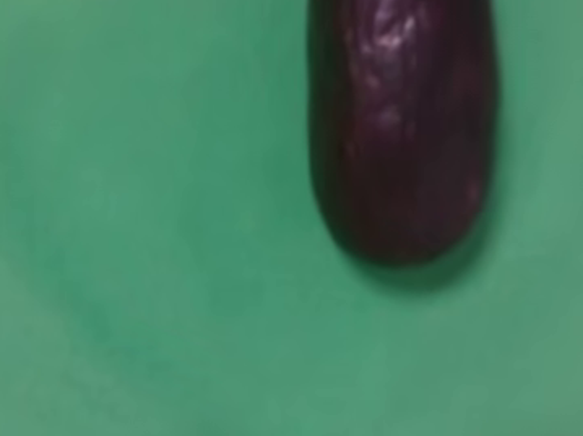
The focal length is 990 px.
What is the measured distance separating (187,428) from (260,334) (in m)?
0.03

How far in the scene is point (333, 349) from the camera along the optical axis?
26.7 centimetres

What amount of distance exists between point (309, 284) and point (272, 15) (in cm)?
7.1

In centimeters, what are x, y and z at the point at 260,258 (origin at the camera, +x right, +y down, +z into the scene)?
(-0.8, 1.1, 26.0)

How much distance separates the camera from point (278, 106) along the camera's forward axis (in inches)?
10.13

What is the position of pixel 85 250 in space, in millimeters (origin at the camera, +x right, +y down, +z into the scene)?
(-53, 8, 252)

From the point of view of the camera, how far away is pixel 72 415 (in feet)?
0.84

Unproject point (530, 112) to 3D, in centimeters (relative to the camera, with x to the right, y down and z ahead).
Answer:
(6.4, -2.8, 27.1)

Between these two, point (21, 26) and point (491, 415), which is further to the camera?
point (491, 415)

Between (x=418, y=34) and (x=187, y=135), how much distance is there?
0.07 meters

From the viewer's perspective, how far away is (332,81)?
224 mm

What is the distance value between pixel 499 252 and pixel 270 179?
6.6 cm

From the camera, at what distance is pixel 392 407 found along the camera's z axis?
0.27 m

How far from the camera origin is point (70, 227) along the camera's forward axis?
0.823 ft

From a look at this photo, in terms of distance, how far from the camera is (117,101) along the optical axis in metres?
0.25

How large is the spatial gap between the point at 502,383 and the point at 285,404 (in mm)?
60

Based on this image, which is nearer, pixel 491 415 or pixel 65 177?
pixel 65 177

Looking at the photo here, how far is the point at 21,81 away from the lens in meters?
0.24

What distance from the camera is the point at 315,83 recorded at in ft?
0.76

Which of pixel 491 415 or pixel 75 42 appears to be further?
pixel 491 415

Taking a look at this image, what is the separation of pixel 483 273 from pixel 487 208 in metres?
0.02
